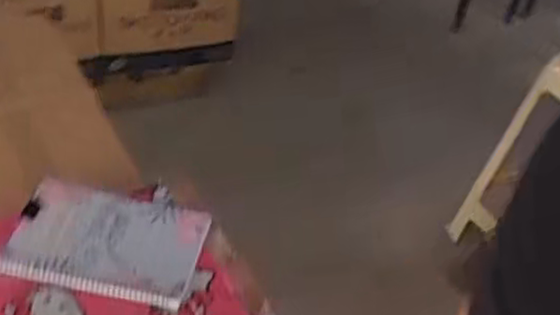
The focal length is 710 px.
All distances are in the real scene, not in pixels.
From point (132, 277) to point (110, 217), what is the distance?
3.74 inches

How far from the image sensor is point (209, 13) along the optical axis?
2295mm

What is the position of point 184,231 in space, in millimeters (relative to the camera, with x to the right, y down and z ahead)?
(-118, 90, 865)

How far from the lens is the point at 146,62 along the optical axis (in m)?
2.30

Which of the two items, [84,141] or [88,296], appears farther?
[84,141]

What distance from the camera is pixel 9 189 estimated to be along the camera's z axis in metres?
1.13

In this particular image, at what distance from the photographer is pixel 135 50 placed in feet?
7.26

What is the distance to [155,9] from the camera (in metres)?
2.17

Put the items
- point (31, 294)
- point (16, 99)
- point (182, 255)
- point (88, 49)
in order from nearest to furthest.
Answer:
1. point (31, 294)
2. point (182, 255)
3. point (16, 99)
4. point (88, 49)

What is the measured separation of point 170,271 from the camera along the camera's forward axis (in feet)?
2.64

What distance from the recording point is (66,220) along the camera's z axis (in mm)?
831

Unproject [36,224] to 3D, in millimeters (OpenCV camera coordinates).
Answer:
(-288, 78, 818)

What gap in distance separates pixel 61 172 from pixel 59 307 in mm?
482

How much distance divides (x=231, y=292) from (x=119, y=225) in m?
0.16

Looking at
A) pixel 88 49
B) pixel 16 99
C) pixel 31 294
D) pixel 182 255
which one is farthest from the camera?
pixel 88 49

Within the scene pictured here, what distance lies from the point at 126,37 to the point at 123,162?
106.1 centimetres

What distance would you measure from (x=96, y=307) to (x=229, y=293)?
154mm

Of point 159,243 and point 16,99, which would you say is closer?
point 159,243

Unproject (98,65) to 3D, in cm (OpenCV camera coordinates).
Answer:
(-57.1, -29.0, 222.8)

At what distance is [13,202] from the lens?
114.2 centimetres

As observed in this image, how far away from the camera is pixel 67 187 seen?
87.9 centimetres

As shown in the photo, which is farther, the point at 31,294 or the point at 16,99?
the point at 16,99

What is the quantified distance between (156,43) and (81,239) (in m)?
1.51
